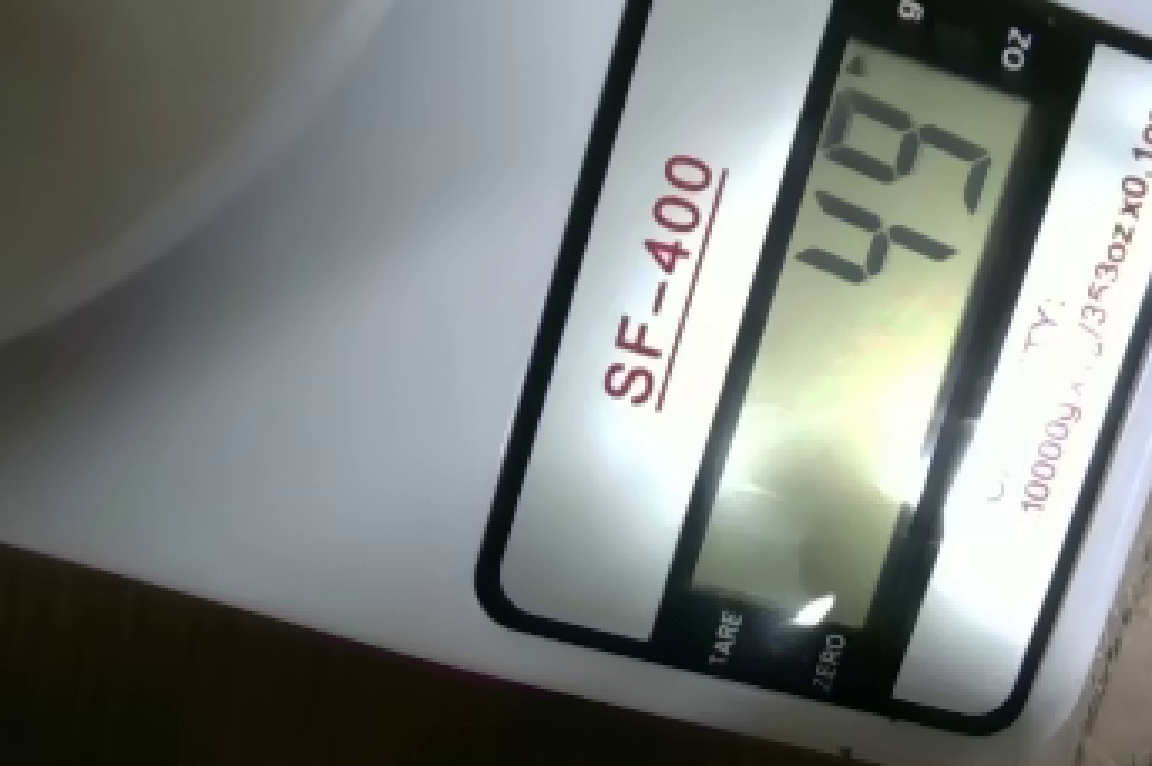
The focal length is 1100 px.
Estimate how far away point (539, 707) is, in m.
0.125
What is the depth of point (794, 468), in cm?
10.3
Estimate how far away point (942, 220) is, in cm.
10.1
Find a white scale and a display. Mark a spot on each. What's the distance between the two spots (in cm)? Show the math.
White scale: pixel (636, 398), depth ≈ 9.9 cm
Display: pixel (905, 193), depth ≈ 10.0 cm
Difference across the image ≈ 3.1 cm
Depth difference = 10.0 − 9.9 = 0.1 cm
Total distance = √(difference across the image² + depth difference²) = √(3.1² + 0.1²) = 3.1 cm
